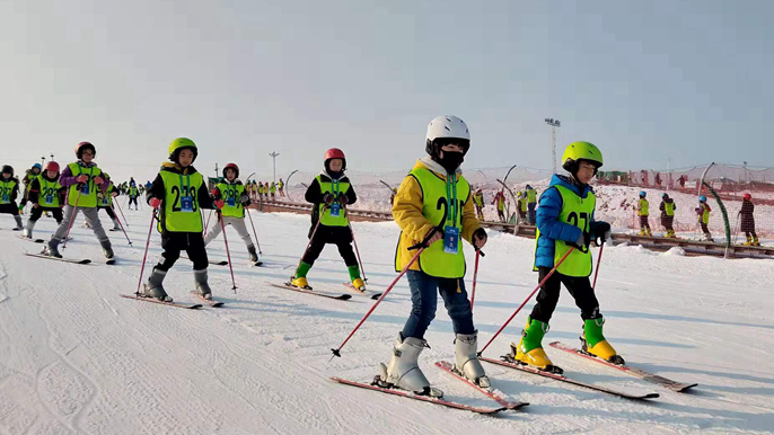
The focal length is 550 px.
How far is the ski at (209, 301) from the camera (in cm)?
672.1
